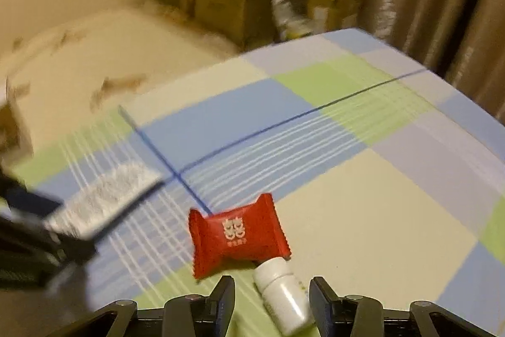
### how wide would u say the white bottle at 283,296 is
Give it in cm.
2.5 centimeters

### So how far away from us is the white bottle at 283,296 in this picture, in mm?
174 millimeters

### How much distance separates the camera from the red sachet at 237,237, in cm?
19.5 centimeters

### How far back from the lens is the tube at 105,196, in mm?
214 millimeters

